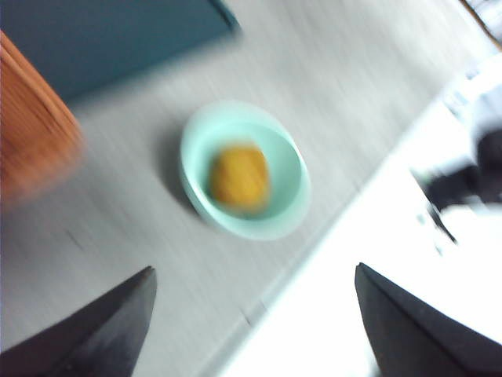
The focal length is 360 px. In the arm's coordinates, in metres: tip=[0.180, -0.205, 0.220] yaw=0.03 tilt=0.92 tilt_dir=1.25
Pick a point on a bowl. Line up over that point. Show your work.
Bowl: pixel (225, 123)
Going straight down, the gripper lands at: (156, 333)
Offset right in the image ≈ 0.036 m
Offset up in the image ≈ 0.192 m
Image right, in the arm's axes = (cos(yaw), sin(yaw)) = (cos(0.03), sin(0.03)) = (1.000, 0.030)
Image up, in the arm's axes = (-sin(yaw), cos(yaw)) = (-0.030, 1.000)
Move = offset right × image right + offset up × image up = 0.036 × (1.000, 0.030) + 0.192 × (-0.030, 1.000) = (0.030, 0.193) m
Goal = tip + move = (0.180, -0.205) + (0.030, 0.193) = (0.210, -0.012) m
Distance to move = √(0.030² + 0.193²) = 0.195 m
Lined up before moving (within 0.02 m)? 0.195 ≥ 0.02, so no
